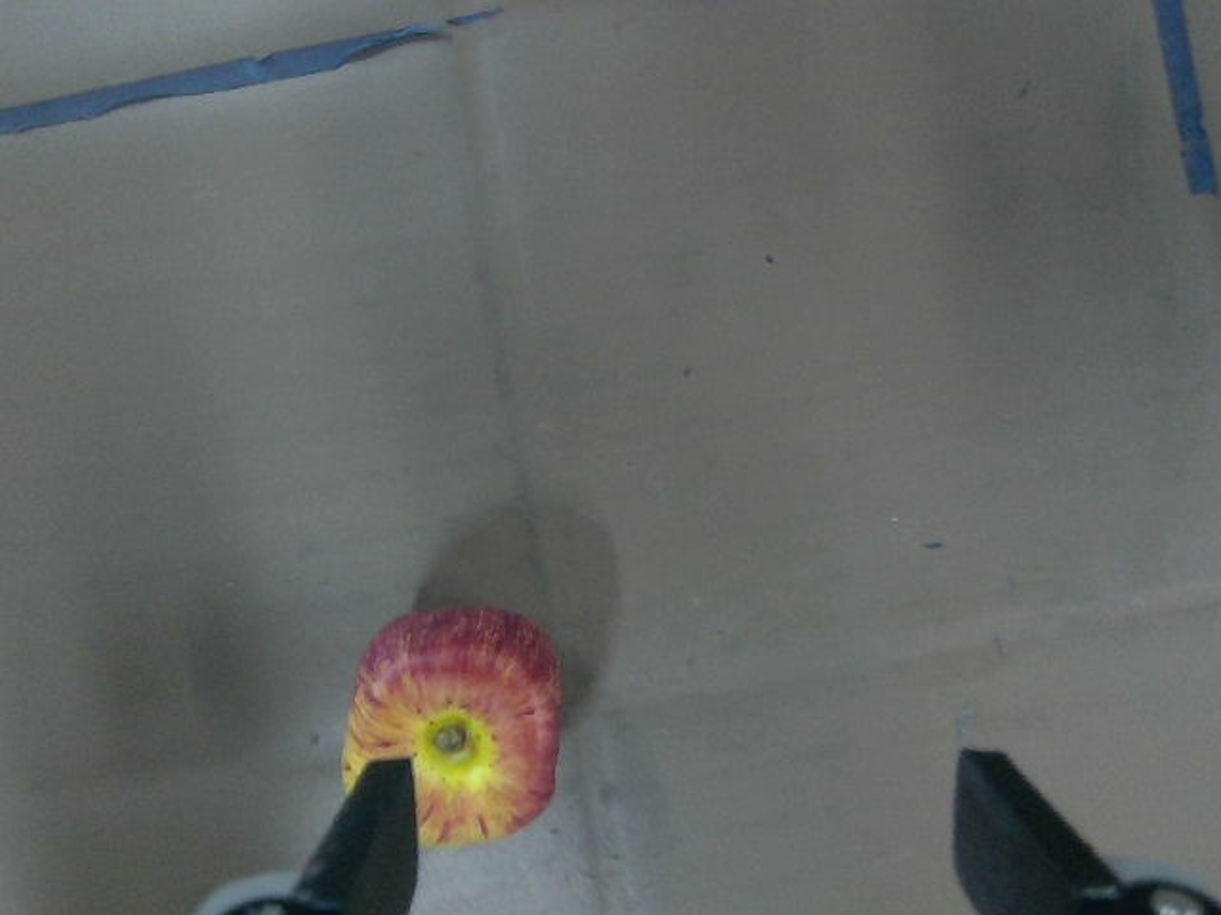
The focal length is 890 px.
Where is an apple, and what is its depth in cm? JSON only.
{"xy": [460, 681], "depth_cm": 23.9}
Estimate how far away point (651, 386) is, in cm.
30.1
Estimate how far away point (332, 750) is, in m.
0.30
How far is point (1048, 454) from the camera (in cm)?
29.9
